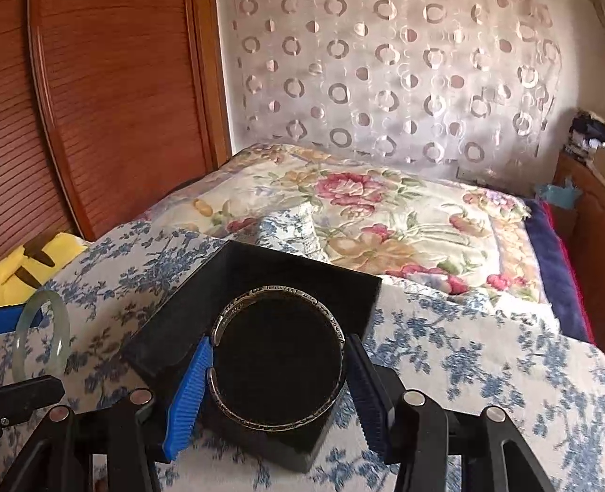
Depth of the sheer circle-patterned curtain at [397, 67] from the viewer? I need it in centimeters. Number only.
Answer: 154.7
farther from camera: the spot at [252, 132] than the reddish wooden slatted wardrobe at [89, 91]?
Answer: Yes
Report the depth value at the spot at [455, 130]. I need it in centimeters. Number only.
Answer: 162.6
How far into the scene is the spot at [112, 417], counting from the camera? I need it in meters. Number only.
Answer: 0.056
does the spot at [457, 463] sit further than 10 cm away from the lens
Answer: Yes
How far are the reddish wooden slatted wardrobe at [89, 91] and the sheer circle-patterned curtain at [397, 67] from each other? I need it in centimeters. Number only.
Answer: 169.1
